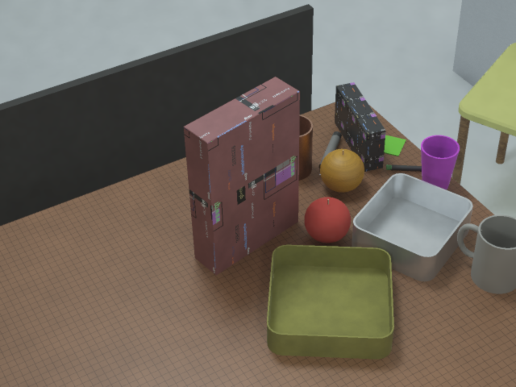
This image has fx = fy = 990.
[request] Quick one: depth of the cup at pixel (439, 160)? No need to be exact. Tell me briefly.
[reply] Roughly 1.8 m from the viewpoint.
[request] depth of the bin at pixel (413, 225)
No need to be exact. Tell me briefly.
[reply] Its depth is about 1.8 m.
[request] Which one's nearer, the mug at pixel (492, 259) or the pen at pixel (404, 168)? Tell me briefly.
[reply] The mug, it seems.
[request] Where along the depth axis is the point at (364, 312), counting from the camera? No need to be exact. Tell me briefly.
[reply] Its depth is about 1.6 m.
[request] how far apart the mug at pixel (492, 259) and the bin at pixel (413, 225)
No need to be exact. Tell me briefly.
[reply] About 0.2 m.
[request] Seen from the camera, which is farther off, the point at (395, 30) or the point at (474, 269)? Tell me briefly.
[reply] The point at (395, 30) is the more distant one.
[request] need distance the point at (301, 88) to the pen at pixel (404, 168)
No need to be exact. Tell me briefly.
[reply] Roughly 0.5 m in a straight line.
[request] Judging by depth only, is the point at (301, 88) nearer to the viewer than the point at (439, 250)?
[reply] No.
